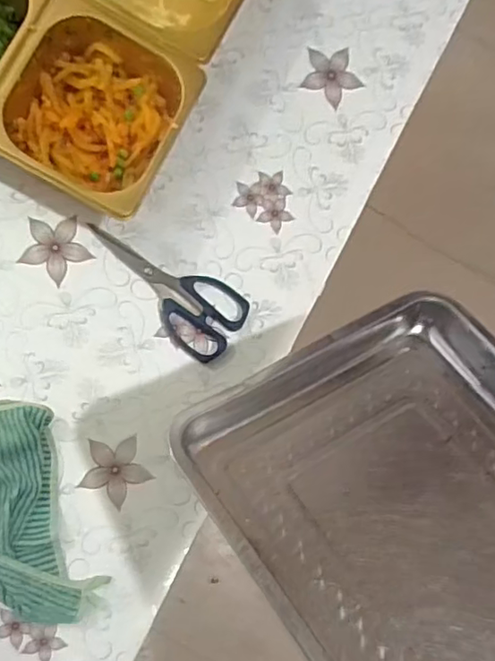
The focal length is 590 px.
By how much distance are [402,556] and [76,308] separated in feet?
1.264

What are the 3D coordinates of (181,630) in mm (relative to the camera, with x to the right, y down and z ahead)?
(-144, 671, 1219)

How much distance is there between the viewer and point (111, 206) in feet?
1.883

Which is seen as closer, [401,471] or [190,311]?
[401,471]

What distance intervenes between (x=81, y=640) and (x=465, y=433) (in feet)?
1.354

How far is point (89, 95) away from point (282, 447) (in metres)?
0.405

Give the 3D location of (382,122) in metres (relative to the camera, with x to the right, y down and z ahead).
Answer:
(0.147, -0.226, 0.753)

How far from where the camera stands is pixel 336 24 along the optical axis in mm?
780

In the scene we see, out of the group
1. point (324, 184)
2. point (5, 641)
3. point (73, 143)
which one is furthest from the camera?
point (324, 184)

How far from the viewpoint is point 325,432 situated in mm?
535

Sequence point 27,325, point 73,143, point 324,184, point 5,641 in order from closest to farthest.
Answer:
point 5,641 < point 27,325 < point 73,143 < point 324,184

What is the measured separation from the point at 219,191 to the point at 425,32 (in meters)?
0.330

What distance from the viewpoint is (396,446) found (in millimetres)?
544

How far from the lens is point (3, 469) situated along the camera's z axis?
51.7cm

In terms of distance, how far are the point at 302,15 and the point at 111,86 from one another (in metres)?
0.260

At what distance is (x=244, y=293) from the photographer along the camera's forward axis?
0.648 metres

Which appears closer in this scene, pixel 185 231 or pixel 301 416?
pixel 301 416

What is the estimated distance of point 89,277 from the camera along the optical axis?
1.997ft

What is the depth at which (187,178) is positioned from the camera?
0.670 m

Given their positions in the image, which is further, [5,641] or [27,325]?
[27,325]

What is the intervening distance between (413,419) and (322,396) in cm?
8.8

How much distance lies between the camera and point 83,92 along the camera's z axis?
2.080 ft

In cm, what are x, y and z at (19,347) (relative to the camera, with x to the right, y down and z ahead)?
(-22.7, 1.8, 56.9)
